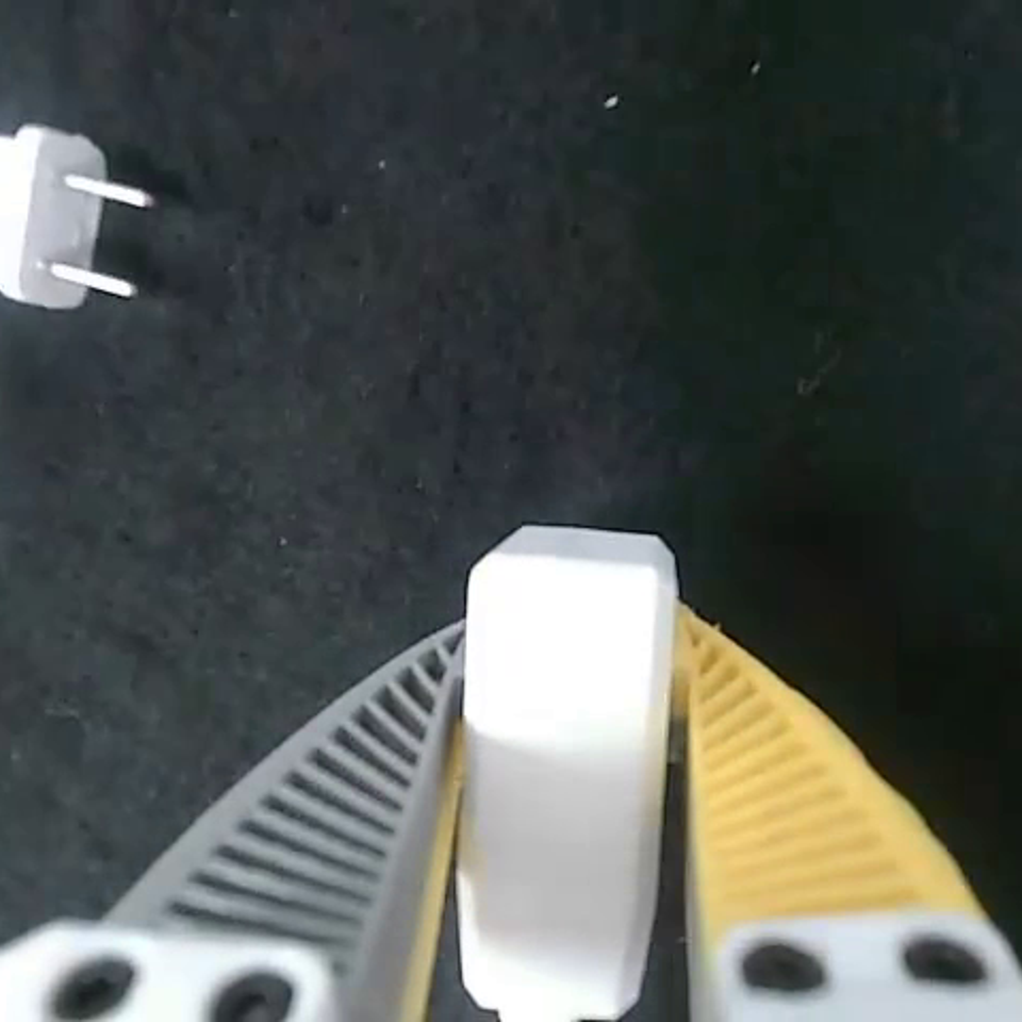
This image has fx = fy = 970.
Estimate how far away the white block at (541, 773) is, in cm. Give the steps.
True span ≈ 2.2 cm
Edge pixels: (465, 769), (665, 782)
Apparent span = sqrt((665 - 465)^2 + (782 - 769)^2) = 200 px
Depth = focal length * true span / apparent span = 970 * 2.2 / 200 = 10.7 cm
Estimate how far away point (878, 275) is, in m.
0.126
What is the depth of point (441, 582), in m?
0.139
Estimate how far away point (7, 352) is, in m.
0.151
